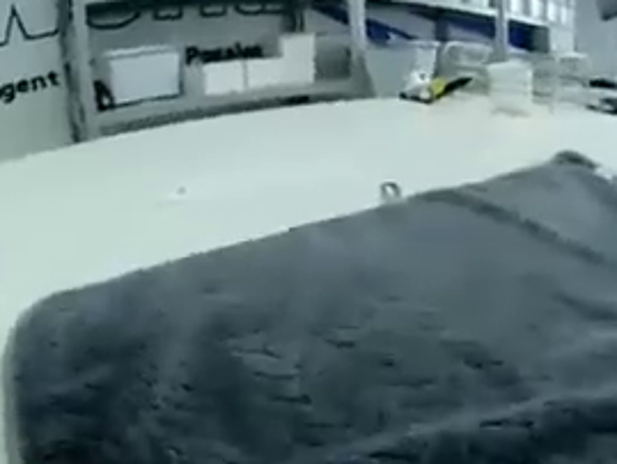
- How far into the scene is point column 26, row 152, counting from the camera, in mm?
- 2323 mm
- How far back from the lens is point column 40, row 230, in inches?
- 17.8 in
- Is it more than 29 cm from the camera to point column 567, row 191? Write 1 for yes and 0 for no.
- 1
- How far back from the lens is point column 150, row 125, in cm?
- 264.8 cm
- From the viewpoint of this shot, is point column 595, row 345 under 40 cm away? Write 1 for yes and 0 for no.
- 1
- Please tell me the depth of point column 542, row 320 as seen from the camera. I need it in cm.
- 25.7 cm
